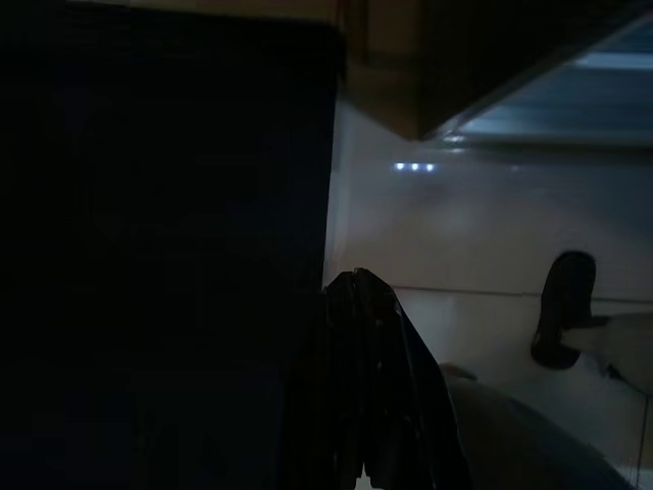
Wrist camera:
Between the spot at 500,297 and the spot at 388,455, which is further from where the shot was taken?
The spot at 500,297.
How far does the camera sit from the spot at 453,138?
63.1 centimetres.
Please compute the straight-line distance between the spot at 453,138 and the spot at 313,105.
21.8 centimetres.
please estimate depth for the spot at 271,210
63.6 centimetres.
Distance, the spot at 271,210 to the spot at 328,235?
9.3 centimetres.
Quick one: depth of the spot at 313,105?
64.3 centimetres.
